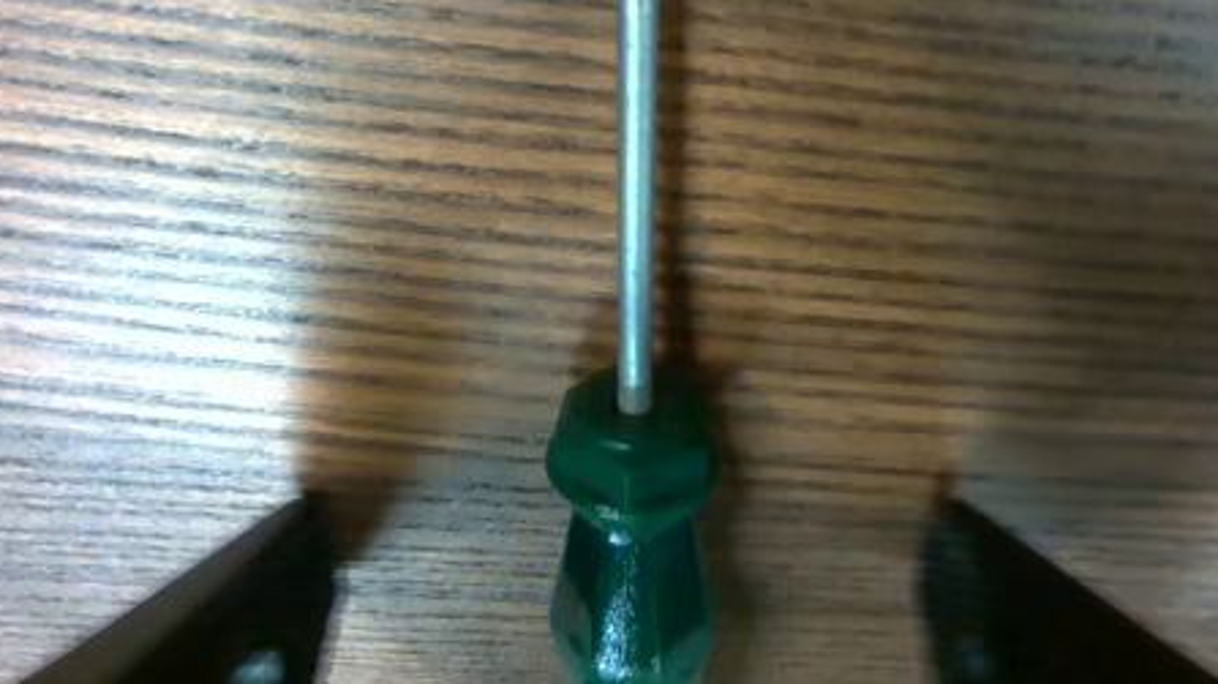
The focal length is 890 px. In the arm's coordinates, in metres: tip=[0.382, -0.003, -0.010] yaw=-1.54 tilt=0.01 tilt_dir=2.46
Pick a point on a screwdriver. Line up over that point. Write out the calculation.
Screwdriver: pixel (630, 461)
Spot straight below the gripper: (630, 541)
Gap right in the image ≈ 0.001 m
Gap up in the image ≈ 0.021 m
Image right, in the arm's axes = (cos(yaw), sin(yaw)) = (cos(-1.54), sin(-1.54)) = (0.031, -1.000)
Image up, in the arm's axes = (-sin(yaw), cos(yaw)) = (1.000, 0.031)
Move = gap right · image right + gap up · image up = 0.001 · (0.031, -1.000) + 0.021 · (1.000, 0.031) = (0.021, 0.000) m
Goal = tip + move = (0.382, -0.003) + (0.021, 0.000) = (0.403, -0.003) m
Length of the move = √(0.021² + 0.000²) = 0.021 m
Lined up already (within 0.02 m)? 0.021 ≥ 0.02, so no
